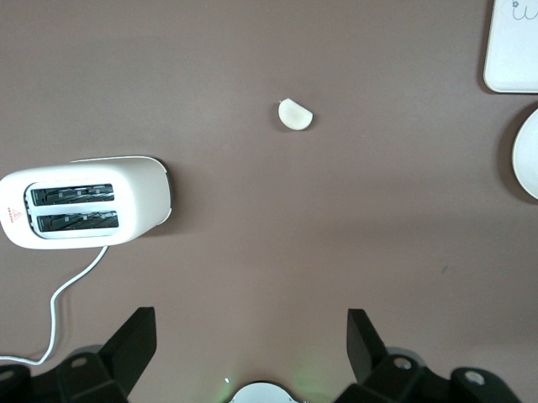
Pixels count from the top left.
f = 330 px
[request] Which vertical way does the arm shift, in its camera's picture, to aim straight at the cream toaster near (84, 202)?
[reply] up
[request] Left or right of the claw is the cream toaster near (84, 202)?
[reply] left
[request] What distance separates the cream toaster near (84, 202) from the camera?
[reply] 507 mm
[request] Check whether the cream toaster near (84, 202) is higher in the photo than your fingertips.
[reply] yes
